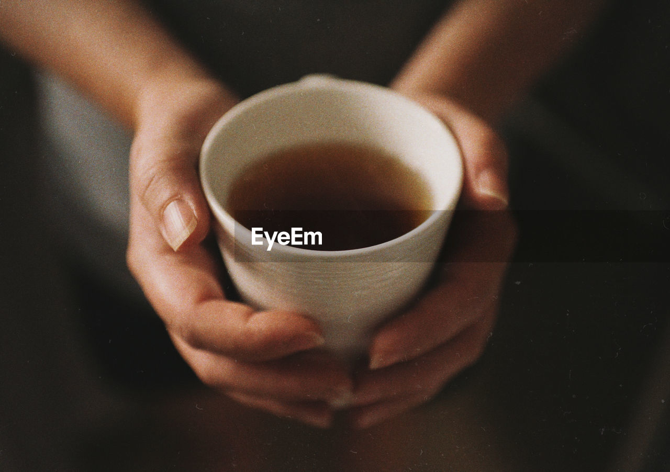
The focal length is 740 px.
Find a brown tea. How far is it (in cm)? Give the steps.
Position in the image: (330, 197)
Opposite edges: (230, 193), (431, 199)
Span in pixels = √((431 - 230)² + (199 - 193)²) = 201 px
Physical span ≈ 7.3 cm
Distance = focal length × physical span / span in pixels = 740 × 7.3 / 201 = 26.9 cm
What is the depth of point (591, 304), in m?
0.357
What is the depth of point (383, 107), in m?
0.256
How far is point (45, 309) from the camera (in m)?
0.353
